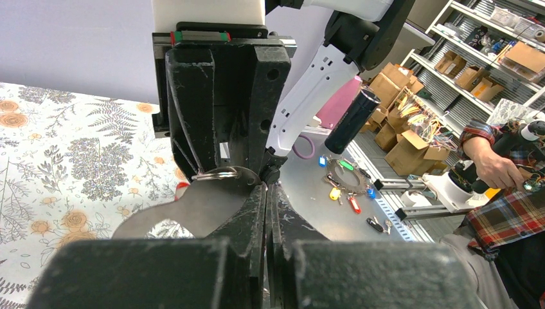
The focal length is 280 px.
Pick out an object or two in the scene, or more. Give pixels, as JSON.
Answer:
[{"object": "keyring", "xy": [193, 208]}]

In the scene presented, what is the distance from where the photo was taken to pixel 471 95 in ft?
11.03

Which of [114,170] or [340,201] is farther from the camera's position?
[340,201]

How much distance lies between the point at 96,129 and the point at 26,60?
0.19 m

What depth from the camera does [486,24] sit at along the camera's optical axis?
3.25m

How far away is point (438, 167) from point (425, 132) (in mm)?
524

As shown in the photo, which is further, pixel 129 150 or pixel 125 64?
pixel 125 64

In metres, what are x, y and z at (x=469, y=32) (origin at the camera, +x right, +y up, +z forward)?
(2.462, 1.569, 3.437)

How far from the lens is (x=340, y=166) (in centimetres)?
84.3

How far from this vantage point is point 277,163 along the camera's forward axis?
500mm

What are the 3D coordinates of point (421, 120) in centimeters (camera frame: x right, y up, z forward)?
(161.1, 39.9, 298.9)

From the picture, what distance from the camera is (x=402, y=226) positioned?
0.76 meters

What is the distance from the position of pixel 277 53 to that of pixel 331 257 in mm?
136

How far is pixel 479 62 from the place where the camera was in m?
3.37

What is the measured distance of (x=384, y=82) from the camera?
139.51 inches

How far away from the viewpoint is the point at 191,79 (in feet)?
0.44

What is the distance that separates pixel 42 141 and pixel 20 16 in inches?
9.19

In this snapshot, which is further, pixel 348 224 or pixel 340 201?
pixel 340 201
